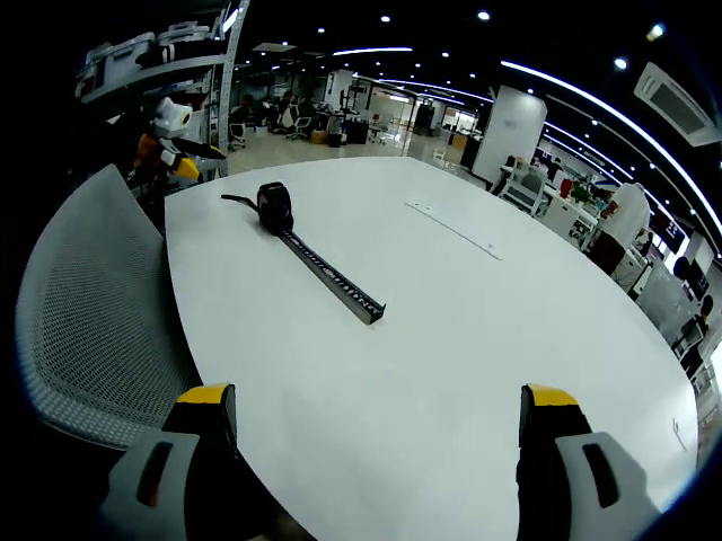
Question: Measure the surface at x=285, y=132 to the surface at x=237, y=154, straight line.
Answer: It's about 177.7 centimeters.

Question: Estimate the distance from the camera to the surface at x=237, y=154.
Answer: It's about 333.1 centimeters away.

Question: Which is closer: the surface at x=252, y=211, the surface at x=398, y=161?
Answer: Pretty sure it's the surface at x=252, y=211.

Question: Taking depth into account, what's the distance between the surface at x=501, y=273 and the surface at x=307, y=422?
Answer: The distance is about 47.2 centimeters.

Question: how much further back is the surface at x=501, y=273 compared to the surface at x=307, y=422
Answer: Looks like 27.4 centimeters.

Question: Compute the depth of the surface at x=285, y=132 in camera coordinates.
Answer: 457.3 centimeters from the camera.

